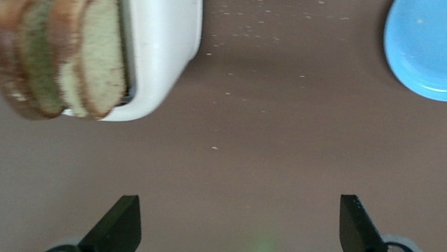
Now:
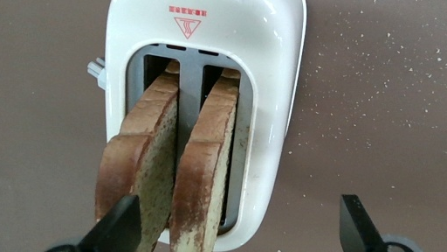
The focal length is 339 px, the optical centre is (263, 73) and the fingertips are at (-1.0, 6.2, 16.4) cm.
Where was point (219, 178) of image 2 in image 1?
[100, 35]
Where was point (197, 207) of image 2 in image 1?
[67, 42]
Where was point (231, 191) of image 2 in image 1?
[130, 62]
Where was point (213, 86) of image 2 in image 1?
out of view
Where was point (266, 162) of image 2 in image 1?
[153, 30]
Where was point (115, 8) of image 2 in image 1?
out of view
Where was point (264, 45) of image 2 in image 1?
out of view
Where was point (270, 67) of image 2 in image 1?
out of view
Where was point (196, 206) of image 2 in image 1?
[66, 40]
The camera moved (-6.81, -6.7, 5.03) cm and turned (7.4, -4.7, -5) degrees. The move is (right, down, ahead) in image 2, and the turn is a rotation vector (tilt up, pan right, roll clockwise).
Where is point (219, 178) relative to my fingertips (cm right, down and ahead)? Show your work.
Same point in image 1: (100, 35)
Lens distortion: small
Corrected for the turn = (100, 35) rotated by (-7.4, 4.7, 5) degrees = (136, 67)
Disparity in y = 67 - 178 = -111 px
Pixels from centre = 67 - 73 = -6 px
Depth = (focal length * move down - pixels from centre * move ahead) / disparity = (339 * (-6.7) - (-6) * 5.03) / (-111) = (-2271.3 - (-30.18)) / (-111) = -2241.12 / (-111) = 20.2 cm
Right of the camera = (x - centre x) * depth / focal length = (219 - 263) * 20.2 / 339 = -2.6 cm
Down from the camera = (y - centre y) * depth / focal length = (178 - 73) * 20.2 / 339 = 6.3 cm
From the fingertips = (right, down, depth) - fingertips = (-2.6, 6.3, 20.2) - (-1.0, 6.2, 16.4) = (-1.6, 0.1, 3.8) cm
Between the fingers? no
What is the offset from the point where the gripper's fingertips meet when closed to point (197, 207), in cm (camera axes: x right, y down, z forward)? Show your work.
Same point in image 1: (67, 42)
Lens distortion: small
Corrected for the turn = (67, 42) rotated by (-7.4, 4.7, 5) degrees = (105, 71)
Disparity in y = 71 - 207 = -136 px
Pixels from centre = 71 - 73 = -2 px
Depth = (focal length * move down - pixels from centre * move ahead) / disparity = (339 * (-6.7) - (-2) * 5.03) / (-136) = (-2271.3 - (-10.06)) / (-136) = -2261.24 / (-136) = 16.6 cm
Right of the camera = (x - centre x) * depth / focal length = (197 - 263) * 16.6 / 339 = -3.2 cm
Down from the camera = (y - centre y) * depth / focal length = (207 - 73) * 16.6 / 339 = 6.6 cm
From the fingertips = (right, down, depth) - fingertips = (-3.2, 6.6, 16.6) - (-1.0, 6.2, 16.4) = (-2.2, 0.4, 0.2) cm
Between the fingers? maybe
